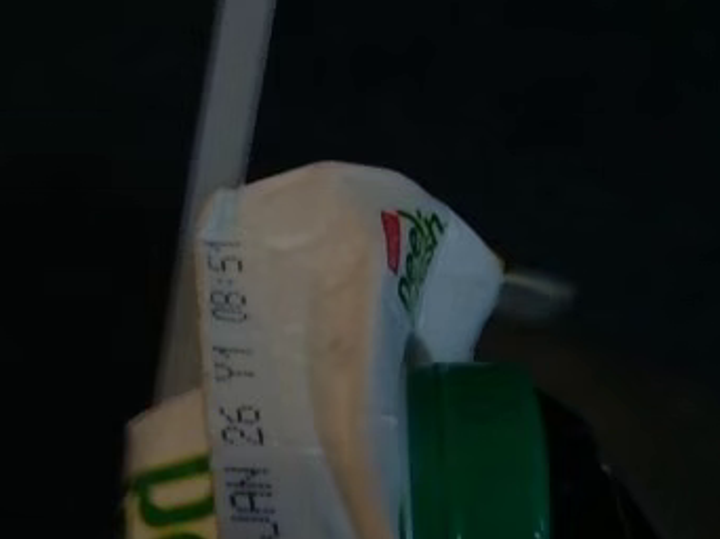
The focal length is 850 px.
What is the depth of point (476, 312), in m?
0.11
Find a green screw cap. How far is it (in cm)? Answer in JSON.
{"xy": [476, 523], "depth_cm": 7.4}
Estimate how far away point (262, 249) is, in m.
0.08
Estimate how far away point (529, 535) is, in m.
0.07
